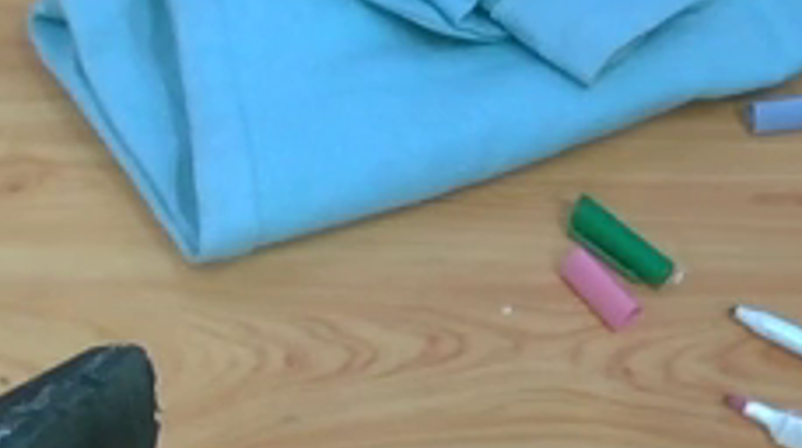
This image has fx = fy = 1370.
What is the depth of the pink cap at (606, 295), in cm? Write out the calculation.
True size ~ 3.3 cm
Endpoints: (566, 252), (630, 321)
Size in the image = sqrt((630 - 566)**2 + (321 - 252)**2) = 94 px
Depth = focal length * true size / size in the image = 1370 * 3.3 / 94 = 48.1 cm
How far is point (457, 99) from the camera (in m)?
0.475
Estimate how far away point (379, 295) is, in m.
0.458
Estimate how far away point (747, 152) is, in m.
0.521
